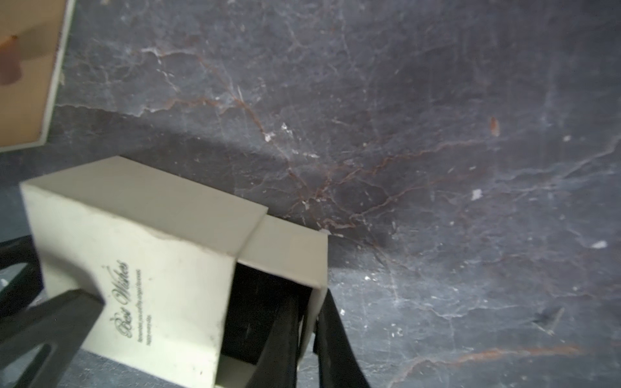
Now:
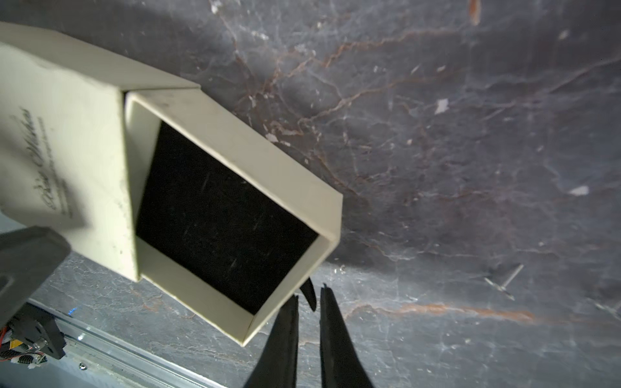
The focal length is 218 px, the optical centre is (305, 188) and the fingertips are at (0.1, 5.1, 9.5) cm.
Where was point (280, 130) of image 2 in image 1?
[333, 225]
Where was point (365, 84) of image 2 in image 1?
[409, 184]
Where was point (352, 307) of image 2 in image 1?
[412, 364]
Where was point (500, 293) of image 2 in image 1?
[547, 333]
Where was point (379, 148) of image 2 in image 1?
[426, 230]
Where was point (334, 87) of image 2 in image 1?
[382, 188]
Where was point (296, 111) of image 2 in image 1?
[348, 209]
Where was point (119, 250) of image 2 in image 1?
[199, 371]
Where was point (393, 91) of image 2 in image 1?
[434, 187]
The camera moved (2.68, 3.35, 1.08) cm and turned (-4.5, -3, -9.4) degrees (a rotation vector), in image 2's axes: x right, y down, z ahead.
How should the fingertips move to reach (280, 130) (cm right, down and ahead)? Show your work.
In image 1: (333, 225)
Lens distortion: small
Without the rotation = (333, 225) rotated by (4.5, 3, 9.4) degrees = (339, 213)
Disparity in y = 213 - 130 = 83 px
Pixels from centre = 213 - 188 = 25 px
Depth = (focal length × move down - pixels from centre × move ahead) / disparity = (218 × 3.35 - 25 × 1.08) / 83 = (730.3 - 27) / 83 = 703.3 / 83 = 8.5 cm
Right of the camera ≈ -1.0 cm
Down from the camera ≈ -2.1 cm
From the fingertips = (right, down, depth) - fingertips = (-1.0, -2.1, 8.5) - (0.1, 5.1, 9.5) = (-1.1, -7.2, -1.0) cm
Would the fingertips close on that exact spot? no
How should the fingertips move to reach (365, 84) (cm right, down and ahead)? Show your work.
In image 1: (409, 184)
Lens distortion: small
Without the rotation = (409, 184) rotated by (4.5, 3, 9.4) degrees = (424, 185)
Disparity in y = 185 - 84 = 101 px
Pixels from centre = 185 - 188 = -3 px
Depth = (focal length × move down - pixels from centre × move ahead) / disparity = (218 × 3.35 - (-3) × 1.08) / 101 = (730.3 - (-3.24)) / 101 = 733.54 / 101 = 7.3 cm
Right of the camera ≈ 2.0 cm
Down from the camera ≈ -3.2 cm
From the fingertips = (right, down, depth) - fingertips = (2.0, -3.2, 7.3) - (0.1, 5.1, 9.5) = (1.9, -8.3, -2.2) cm
Would the fingertips close on that exact spot? no
